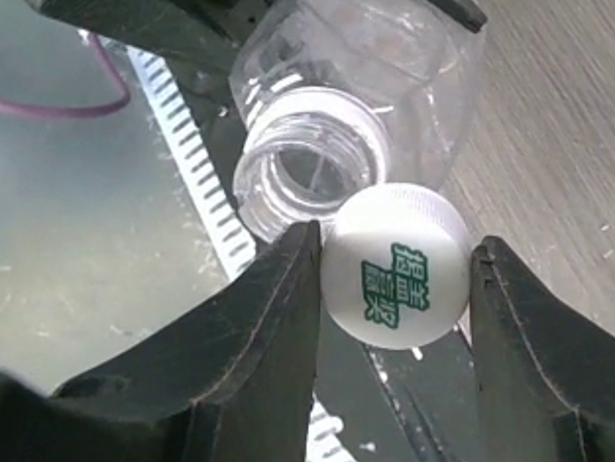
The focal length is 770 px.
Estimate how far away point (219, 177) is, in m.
0.521
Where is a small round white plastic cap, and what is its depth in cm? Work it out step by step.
Location: (395, 254)
Endpoints: (391, 349), (399, 184)
Apparent size = √((399 - 391)² + (349 - 184)²) = 165 px
Actual size ≈ 3.1 cm
Depth = focal length · actual size / apparent size = 770 · 3.1 / 165 = 14.5 cm
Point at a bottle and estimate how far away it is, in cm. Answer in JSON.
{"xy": [360, 111], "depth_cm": 16.4}
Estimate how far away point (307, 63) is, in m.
0.182
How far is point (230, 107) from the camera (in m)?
0.518
